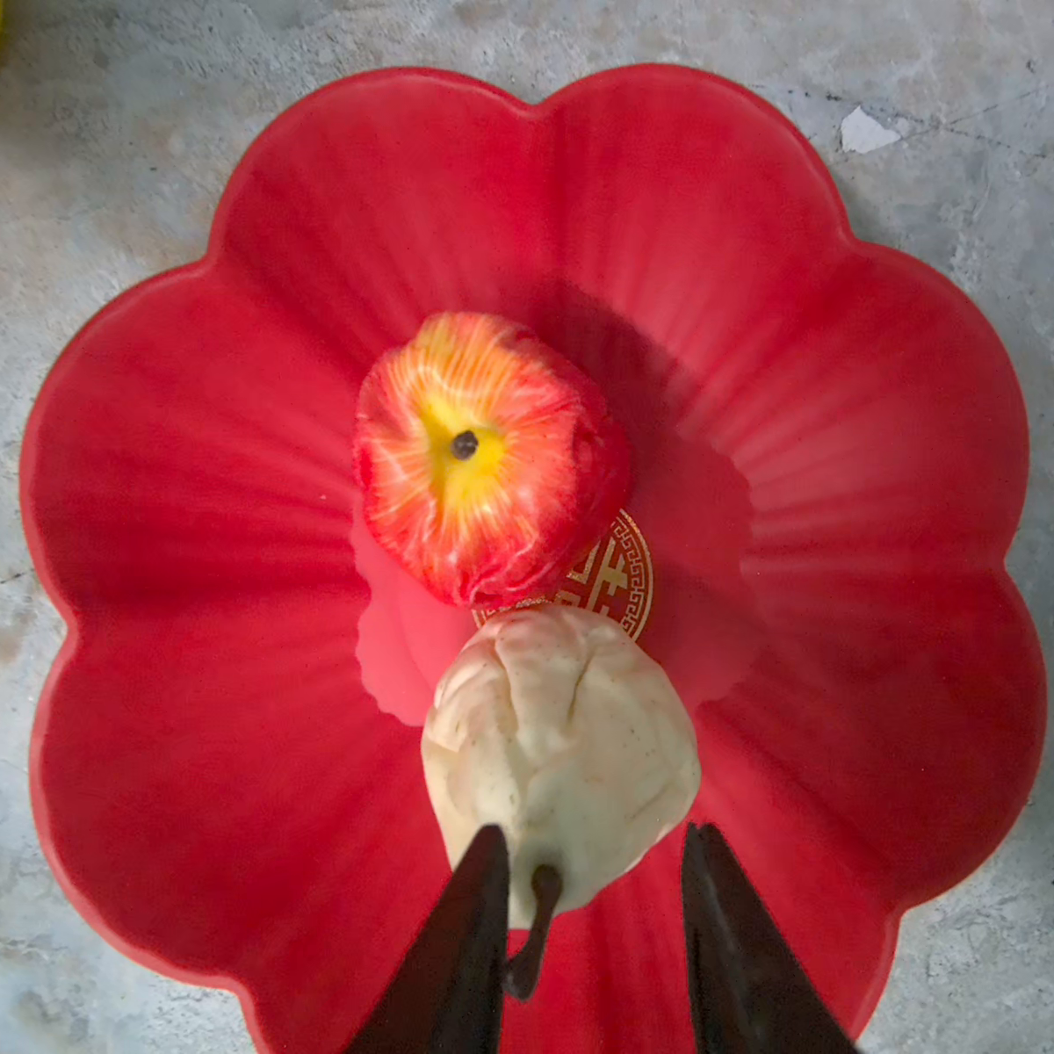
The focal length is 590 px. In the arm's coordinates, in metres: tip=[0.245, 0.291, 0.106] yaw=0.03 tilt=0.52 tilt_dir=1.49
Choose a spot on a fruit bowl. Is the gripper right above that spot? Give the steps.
Fruit bowl: pixel (138, 456)
Going straight down, the gripper lands at: (584, 834)
Offset right in the image ≈ -0.110 m
Offset up in the image ≈ 0.068 m
Image right, in the arm's axes = (cos(yaw), sin(yaw)) = (cos(0.03), sin(0.03)) = (1.000, 0.030)
Image up, in the arm's axes = (-sin(yaw), cos(yaw)) = (-0.030, 1.000)
Move = offset right · image right + offset up · image up = -0.110 · (1.000, 0.030) + 0.068 · (-0.030, 1.000) = (-0.112, 0.065) m
Target = tip + move = (0.245, 0.291) + (-0.112, 0.065) = (0.133, 0.356) m
Distance to move = √((-0.112)² + 0.065²) = 0.129 m
Lined up (within 0.02 m)? 0.129 ≥ 0.02, so no
